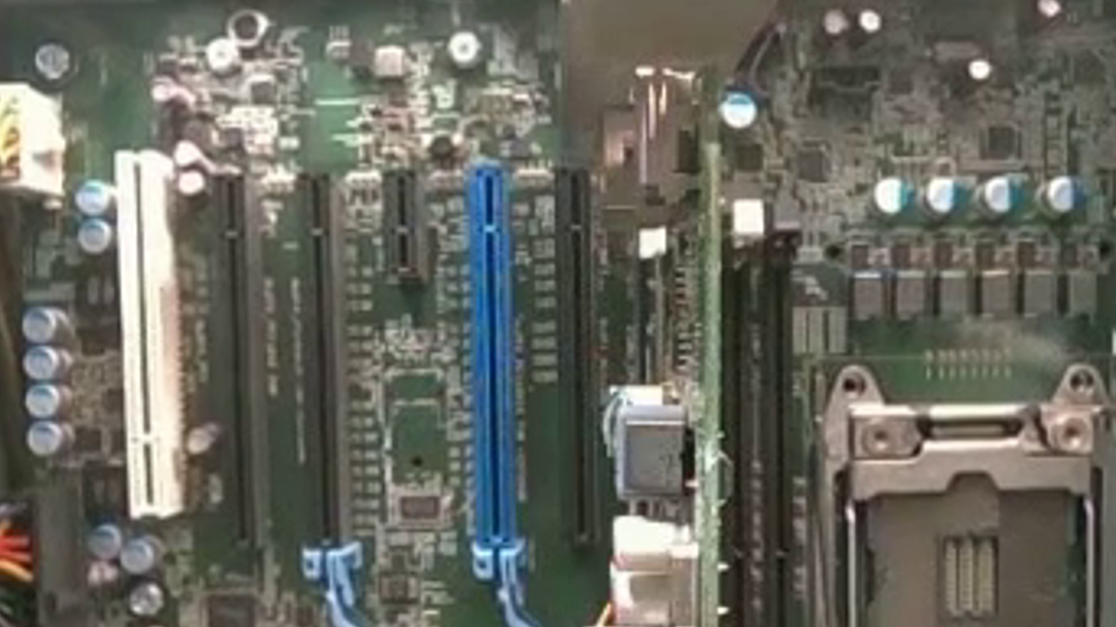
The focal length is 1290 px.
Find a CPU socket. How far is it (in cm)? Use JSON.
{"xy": [954, 511], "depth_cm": 31.4}
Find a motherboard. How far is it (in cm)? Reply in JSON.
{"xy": [432, 364], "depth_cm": 31.5}
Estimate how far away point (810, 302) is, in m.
0.312
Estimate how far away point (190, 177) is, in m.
0.303
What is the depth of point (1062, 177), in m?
0.303
